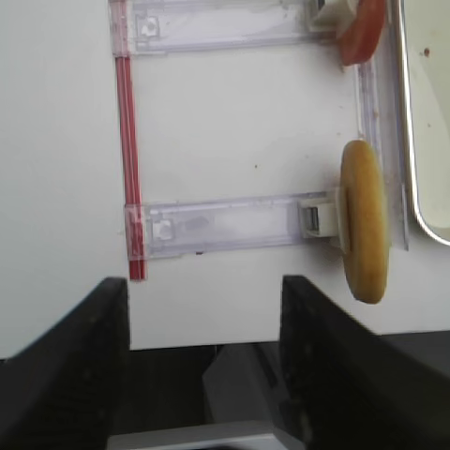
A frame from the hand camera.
[request] Would the hand remain short of the tomato slice at pixel (358, 41) following a 7.9 cm forward move along its axis? True or false?
[reply] True.
[request] Looking at the image, how far left or right of the fingertips is the tomato slice at pixel (358, 41)?
[reply] 9.4 cm to the right or so.
